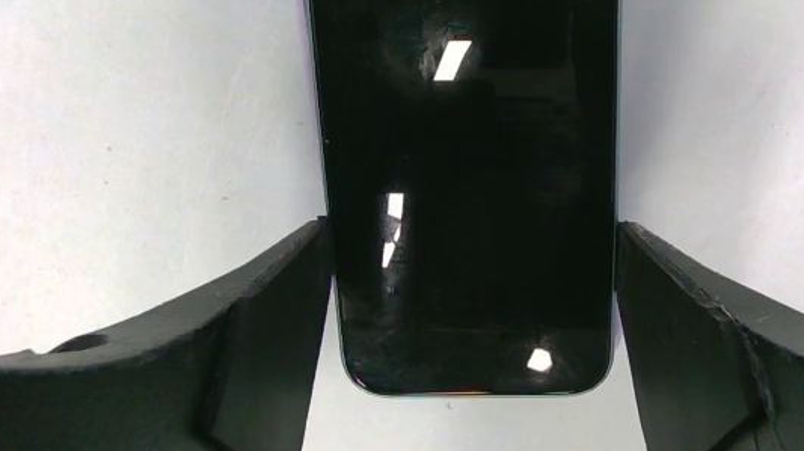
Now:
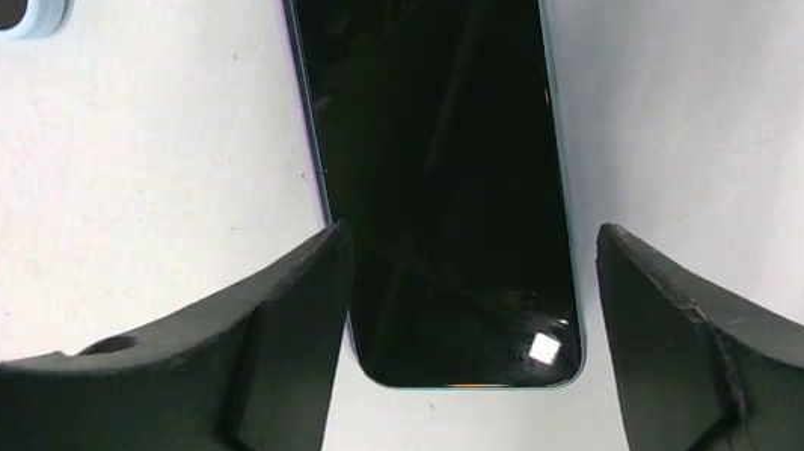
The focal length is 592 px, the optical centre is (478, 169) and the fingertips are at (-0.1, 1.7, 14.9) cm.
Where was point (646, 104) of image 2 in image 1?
[719, 80]
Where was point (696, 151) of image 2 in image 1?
[766, 134]
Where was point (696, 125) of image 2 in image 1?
[769, 106]
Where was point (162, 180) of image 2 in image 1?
[138, 136]
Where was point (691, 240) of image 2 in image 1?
[749, 231]
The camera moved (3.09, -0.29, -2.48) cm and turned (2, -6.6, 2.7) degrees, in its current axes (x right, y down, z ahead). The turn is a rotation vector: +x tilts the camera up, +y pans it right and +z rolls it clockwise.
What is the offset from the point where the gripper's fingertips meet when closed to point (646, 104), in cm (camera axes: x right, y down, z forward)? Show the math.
Match in image 1: (719, 80)
Lens distortion: small
With the camera's turn undone = (719, 80) rotated by (-2, 6.6, -2.7) degrees = (797, 83)
Shift in x = 797 - 646 = 151 px
Pixels from centre = 797 - 478 = 319 px
Depth = (focal length * move right - pixels from centre * move ahead) / shift = (592 * 3.09 - 319 * (-2.48)) / 151 = (1829.28 - (-791.12)) / 151 = 2620.4 / 151 = 17.4 cm
Right of the camera = (x - centre x) * depth / focal length = (646 - 478) * 17.4 / 592 = 4.9 cm
Down from the camera = (y - centre y) * depth / focal length = (104 - 169) * 17.4 / 592 = -1.9 cm
From the fingertips = (right, down, depth) - fingertips = (4.9, -1.9, 17.4) - (-0.1, 1.7, 14.9) = (5.0, -3.6, 2.5) cm
Between the fingers? no
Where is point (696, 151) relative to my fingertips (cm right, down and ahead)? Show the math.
Match in image 1: (766, 134)
Lens distortion: small
With the camera's turn undone = (766, 134) rotated by (-2, 6.6, -2.7) degrees = (853, 137)
Shift in x = 853 - 696 = 157 px
Pixels from centre = 853 - 478 = 375 px
Depth = (focal length * move right - pixels from centre * move ahead) / shift = (592 * 3.09 - 375 * (-2.48)) / 157 = (1829.28 - (-930)) / 157 = 2759.28 / 157 = 17.6 cm
Right of the camera = (x - centre x) * depth / focal length = (696 - 478) * 17.6 / 592 = 6.5 cm
Down from the camera = (y - centre y) * depth / focal length = (151 - 169) * 17.6 / 592 = -0.5 cm
From the fingertips = (right, down, depth) - fingertips = (6.5, -0.5, 17.6) - (-0.1, 1.7, 14.9) = (6.6, -2.2, 2.7) cm
Between the fingers? no
